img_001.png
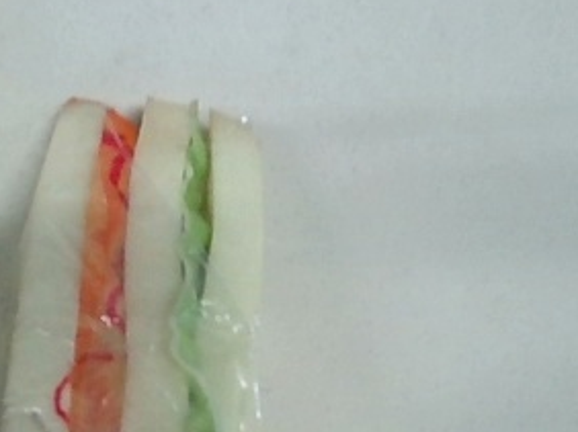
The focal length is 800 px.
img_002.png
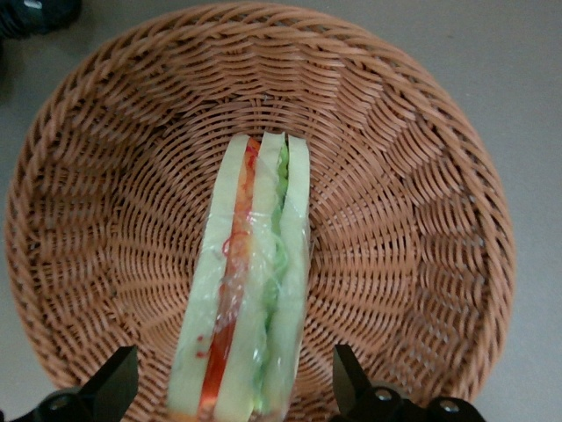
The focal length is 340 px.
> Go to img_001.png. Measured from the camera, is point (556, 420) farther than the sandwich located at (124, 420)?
Yes
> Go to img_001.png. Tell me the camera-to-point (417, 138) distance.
It's 226 millimeters away.
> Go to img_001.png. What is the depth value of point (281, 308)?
218 millimeters from the camera.
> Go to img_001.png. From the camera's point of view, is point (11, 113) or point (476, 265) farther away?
Point (476, 265) is the more distant one.
